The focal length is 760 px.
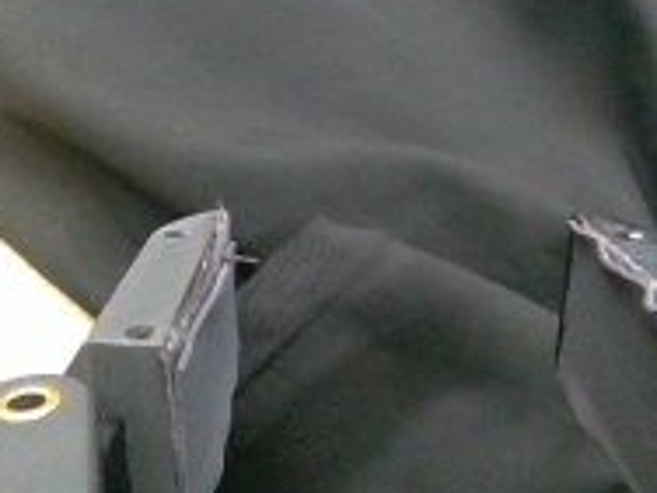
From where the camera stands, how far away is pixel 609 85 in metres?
0.221

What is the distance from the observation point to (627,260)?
0.092 metres

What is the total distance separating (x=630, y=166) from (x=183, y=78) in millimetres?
126

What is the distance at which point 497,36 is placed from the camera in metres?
0.222

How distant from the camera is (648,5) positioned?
0.727 feet

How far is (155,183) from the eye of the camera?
0.173 m

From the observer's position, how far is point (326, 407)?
158 mm

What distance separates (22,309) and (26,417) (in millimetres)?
90

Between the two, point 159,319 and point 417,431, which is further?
point 417,431

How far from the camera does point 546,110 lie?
0.705 feet

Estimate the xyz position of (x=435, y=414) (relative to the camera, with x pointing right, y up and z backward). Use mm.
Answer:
(23, -36, -163)

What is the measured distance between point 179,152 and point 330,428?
71 mm

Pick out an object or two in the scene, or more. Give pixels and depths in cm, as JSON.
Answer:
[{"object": "black cloth", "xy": [424, 421], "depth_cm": 16.2}]

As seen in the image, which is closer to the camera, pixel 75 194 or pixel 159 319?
pixel 159 319

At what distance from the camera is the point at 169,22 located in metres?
0.194

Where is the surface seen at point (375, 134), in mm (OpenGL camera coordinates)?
(12, 28, -194)

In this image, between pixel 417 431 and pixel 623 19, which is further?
pixel 623 19
